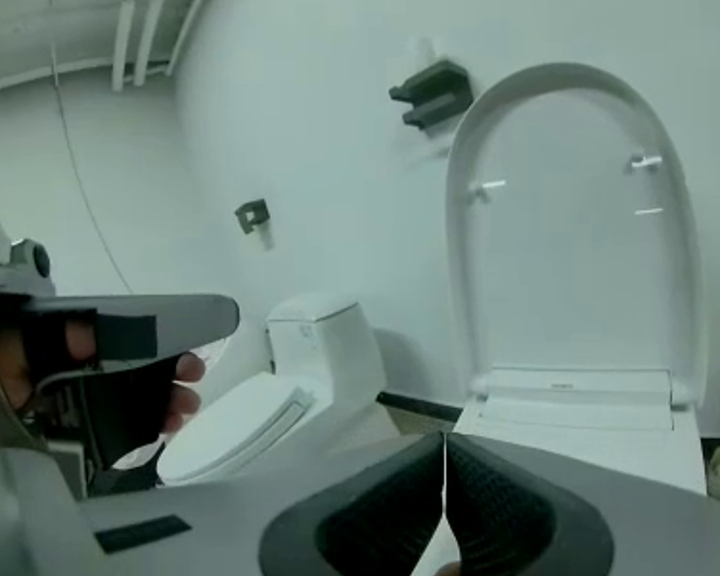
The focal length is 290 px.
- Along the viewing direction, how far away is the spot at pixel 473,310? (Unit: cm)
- 46.2 cm.
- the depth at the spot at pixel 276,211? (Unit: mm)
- 1317 mm.
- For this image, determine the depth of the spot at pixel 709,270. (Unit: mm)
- 282 mm.
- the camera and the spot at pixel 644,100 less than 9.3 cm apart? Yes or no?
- No.
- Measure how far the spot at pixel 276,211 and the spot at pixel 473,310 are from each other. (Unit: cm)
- 109.4 cm.
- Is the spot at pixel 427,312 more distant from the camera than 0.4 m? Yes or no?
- Yes.
